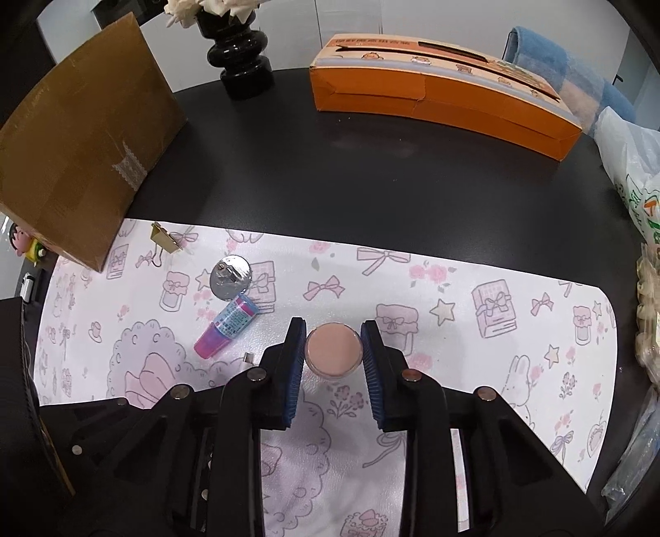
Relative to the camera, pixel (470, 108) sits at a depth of 8.4 inches.
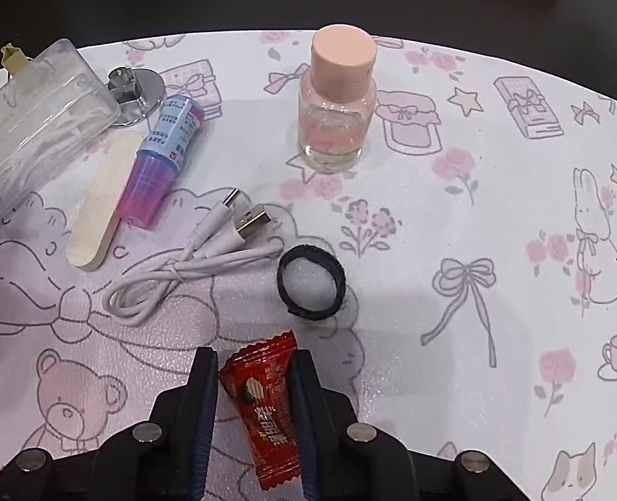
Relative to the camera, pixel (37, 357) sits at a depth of 4.9 inches.
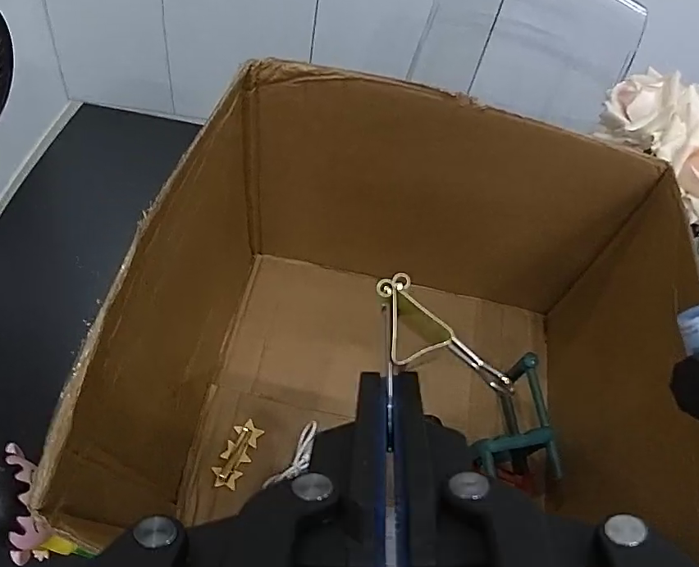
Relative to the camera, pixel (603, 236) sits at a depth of 13.7 inches.
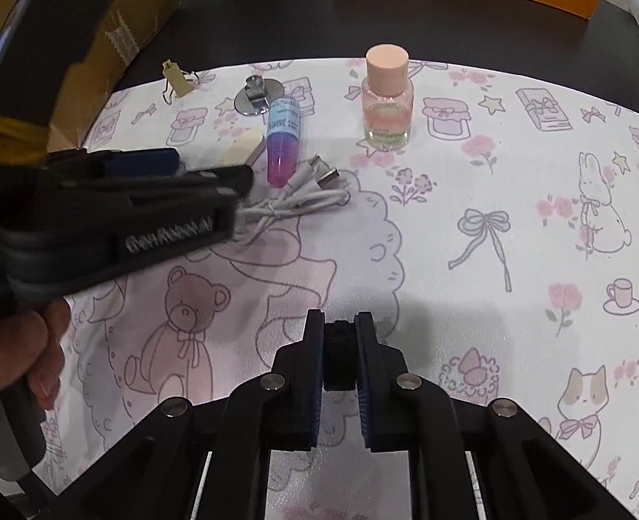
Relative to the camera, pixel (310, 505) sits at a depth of 4.8 inches.
